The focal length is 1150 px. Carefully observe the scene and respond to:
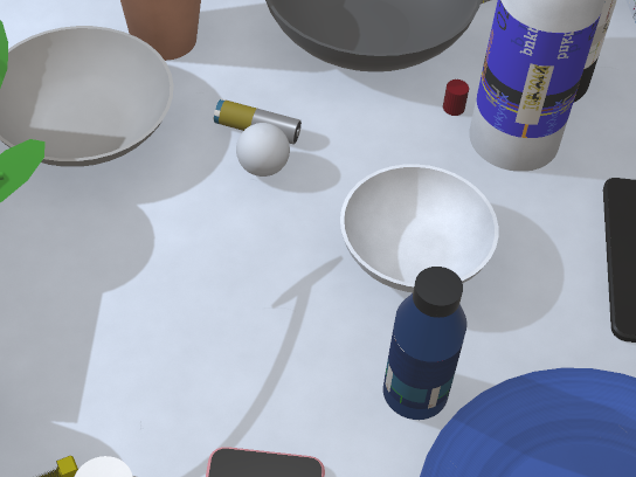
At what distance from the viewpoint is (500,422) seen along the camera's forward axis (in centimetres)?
78.4

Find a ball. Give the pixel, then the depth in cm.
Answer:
(262,150), 89.6 cm

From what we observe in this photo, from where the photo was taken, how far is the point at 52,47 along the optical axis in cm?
96.8

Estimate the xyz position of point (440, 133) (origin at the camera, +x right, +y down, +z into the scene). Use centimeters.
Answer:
(10.3, -8.8, 96.7)

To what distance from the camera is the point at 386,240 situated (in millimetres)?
889

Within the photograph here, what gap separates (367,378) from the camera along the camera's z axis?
0.82m

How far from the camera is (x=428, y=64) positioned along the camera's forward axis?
101.9 centimetres

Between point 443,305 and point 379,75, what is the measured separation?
356mm

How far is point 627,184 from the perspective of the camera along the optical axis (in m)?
0.93

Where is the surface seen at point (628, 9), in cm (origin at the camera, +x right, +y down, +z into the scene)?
(29.1, -21.4, 107.8)

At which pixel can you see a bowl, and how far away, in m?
(80, 95), 0.969 m

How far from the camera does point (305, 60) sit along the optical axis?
3.330 ft

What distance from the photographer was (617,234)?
0.90 m
